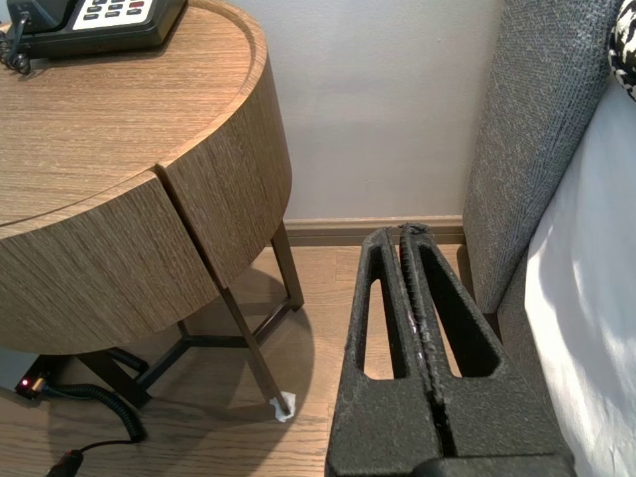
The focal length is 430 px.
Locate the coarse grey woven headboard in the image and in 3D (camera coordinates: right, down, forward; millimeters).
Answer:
(538, 132), at (186, -89, 353)

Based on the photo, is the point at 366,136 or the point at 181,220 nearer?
the point at 181,220

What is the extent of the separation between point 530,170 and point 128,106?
13.71 inches

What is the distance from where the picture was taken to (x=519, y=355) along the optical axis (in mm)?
552

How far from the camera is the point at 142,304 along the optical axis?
358 millimetres

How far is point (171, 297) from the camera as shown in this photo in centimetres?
37.4

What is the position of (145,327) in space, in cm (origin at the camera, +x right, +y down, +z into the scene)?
(-15.1, 7.8, 37.9)

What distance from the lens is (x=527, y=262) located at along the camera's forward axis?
46.7 cm

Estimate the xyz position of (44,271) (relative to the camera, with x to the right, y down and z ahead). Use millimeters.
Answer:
(-186, 23, 295)

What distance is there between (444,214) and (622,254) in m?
0.560

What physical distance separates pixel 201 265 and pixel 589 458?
15.52 inches

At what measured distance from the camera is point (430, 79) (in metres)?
0.617

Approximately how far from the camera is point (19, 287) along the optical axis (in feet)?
0.990

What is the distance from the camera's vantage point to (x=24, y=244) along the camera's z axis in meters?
0.274

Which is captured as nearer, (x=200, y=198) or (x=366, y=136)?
(x=200, y=198)

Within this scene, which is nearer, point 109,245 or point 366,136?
point 109,245

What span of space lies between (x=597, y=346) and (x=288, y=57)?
52.4cm

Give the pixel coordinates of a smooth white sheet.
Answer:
(631, 297)

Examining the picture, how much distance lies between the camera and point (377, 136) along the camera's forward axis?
28.28 inches
